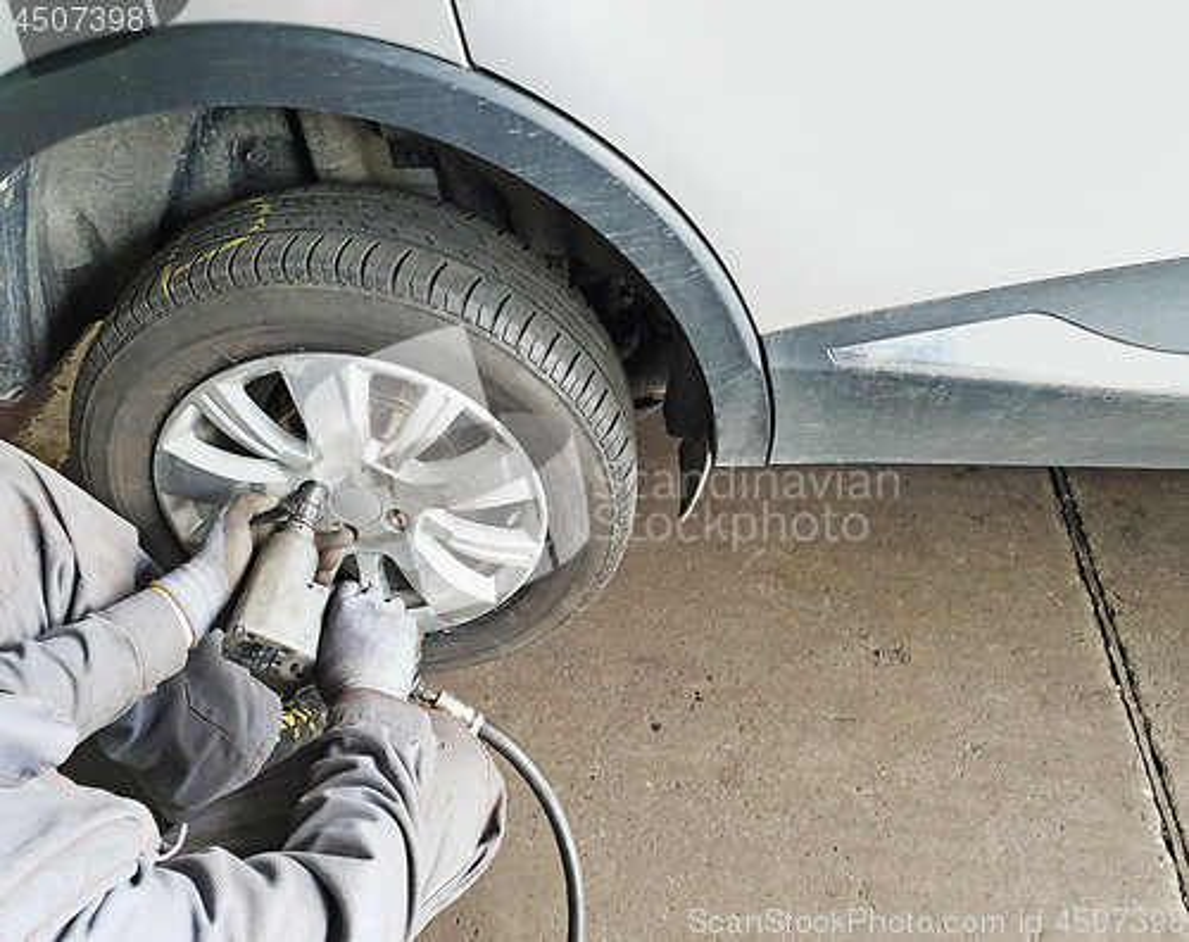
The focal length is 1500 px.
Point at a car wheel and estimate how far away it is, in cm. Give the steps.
Position in the image: (372, 403)
Opposite edges: (115, 312), (633, 503)
Size in pixels = √((633 − 115)² + (503 − 312)²) = 552 px
Real size ≈ 61.5 cm
Distance = focal length × real size ÷ size in pixels = 1500 × 61.5 ÷ 552 = 167.1 cm
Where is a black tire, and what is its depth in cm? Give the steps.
Position in the image: (367, 312)
Opposite edges: (124, 298), (633, 431)
Size in pixels = √((633 − 124)² + (431 − 298)²) = 526 px
Real size ≈ 56.6 cm
Distance = focal length × real size ÷ size in pixels = 1500 × 56.6 ÷ 526 = 161.4 cm
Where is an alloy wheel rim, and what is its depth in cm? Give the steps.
Position in the image: (372, 472)
Opposite edges: (181, 405), (543, 538)
Size in pixels = √((543 − 181)² + (538 − 405)²) = 386 px
Real size ≈ 44.7 cm
Distance = focal length × real size ÷ size in pixels = 1500 × 44.7 ÷ 386 = 173.7 cm
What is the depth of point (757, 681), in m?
1.967
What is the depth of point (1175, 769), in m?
1.875
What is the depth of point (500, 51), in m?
1.414
